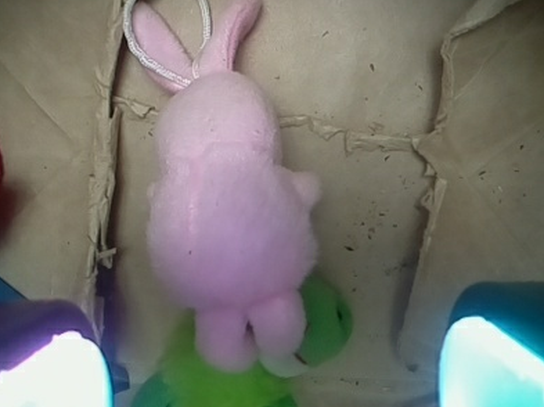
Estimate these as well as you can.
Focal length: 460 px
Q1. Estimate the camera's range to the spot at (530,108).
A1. Roughly 16.5 centimeters.

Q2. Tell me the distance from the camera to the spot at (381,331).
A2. Roughly 17.6 centimeters.

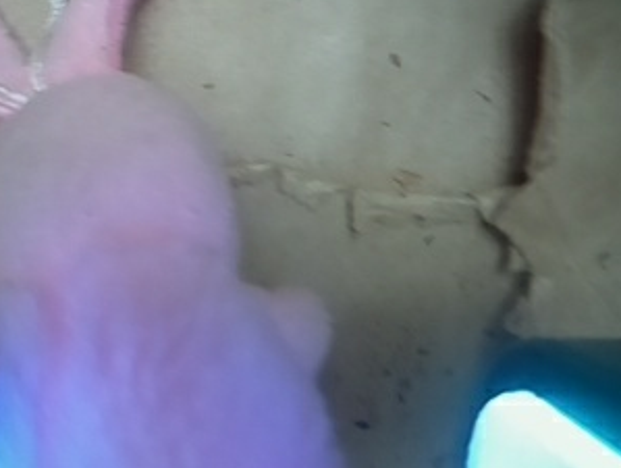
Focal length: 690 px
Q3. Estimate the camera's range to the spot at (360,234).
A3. Roughly 14.0 centimeters.

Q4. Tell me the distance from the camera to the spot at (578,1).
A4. Roughly 14.1 centimeters.

